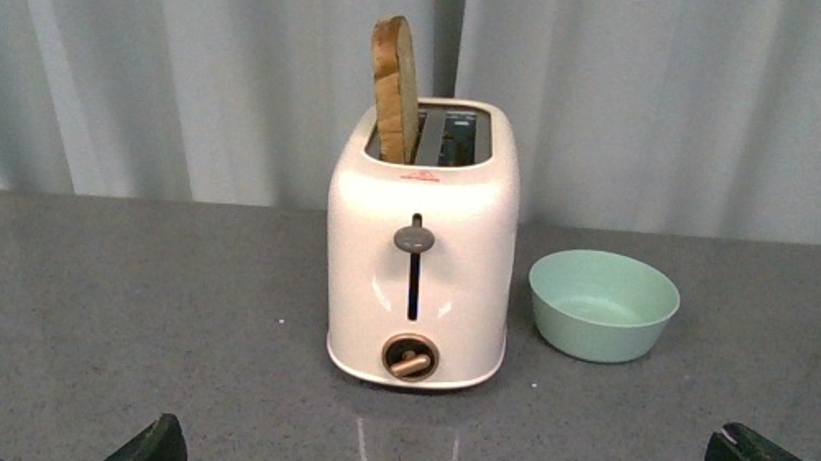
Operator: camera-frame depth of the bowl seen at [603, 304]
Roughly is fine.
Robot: 59 centimeters.
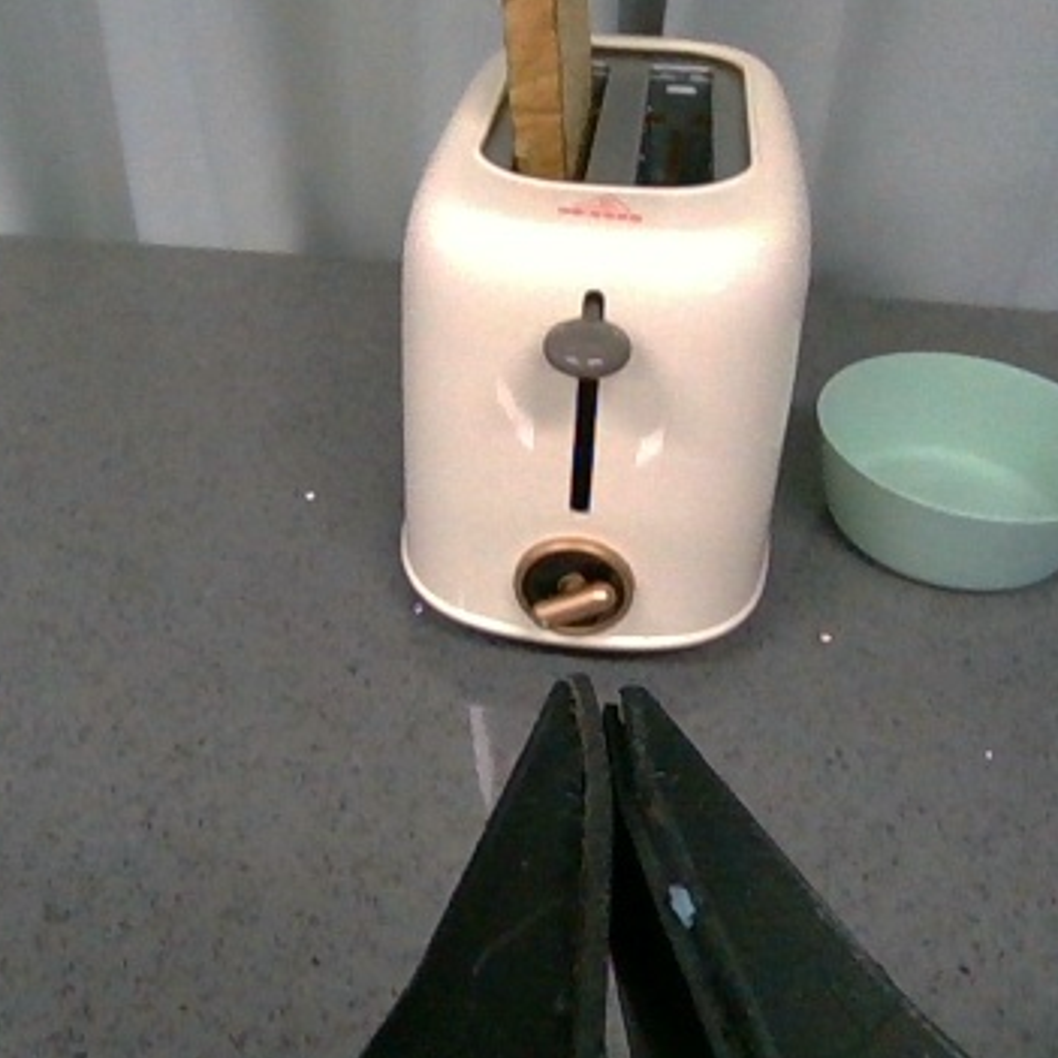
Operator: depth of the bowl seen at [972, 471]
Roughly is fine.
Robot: 53 centimeters.
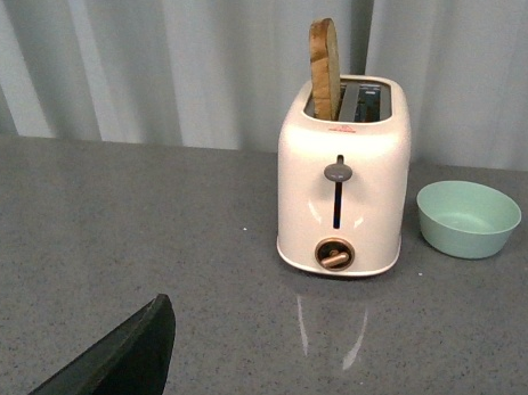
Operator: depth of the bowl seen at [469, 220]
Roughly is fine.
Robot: 59 centimeters.
